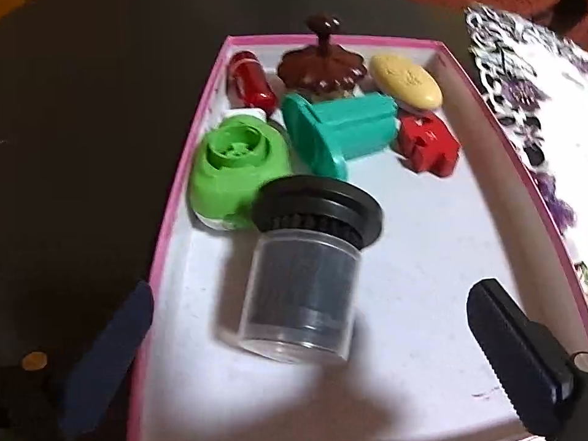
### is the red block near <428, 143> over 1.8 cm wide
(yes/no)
yes

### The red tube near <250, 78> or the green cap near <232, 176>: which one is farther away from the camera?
red tube

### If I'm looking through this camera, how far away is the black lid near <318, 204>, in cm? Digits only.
14.5

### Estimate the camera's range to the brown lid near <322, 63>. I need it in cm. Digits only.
25.7

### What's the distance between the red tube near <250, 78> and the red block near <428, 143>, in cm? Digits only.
13.3

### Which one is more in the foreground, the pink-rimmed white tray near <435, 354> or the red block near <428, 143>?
pink-rimmed white tray

